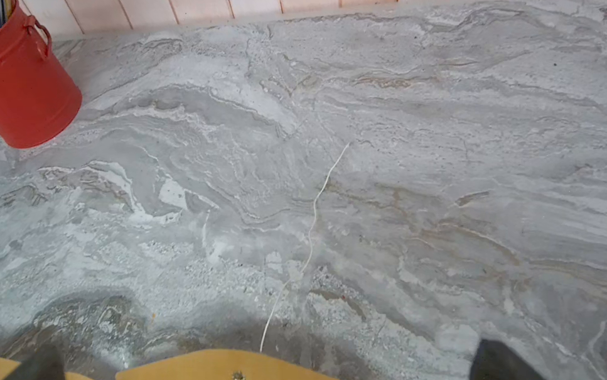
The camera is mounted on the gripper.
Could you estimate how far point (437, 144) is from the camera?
Roughly 35.0 centimeters.
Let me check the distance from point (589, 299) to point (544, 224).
It's about 4.8 centimeters.
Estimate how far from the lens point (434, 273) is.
Roughly 30.0 centimeters from the viewpoint.
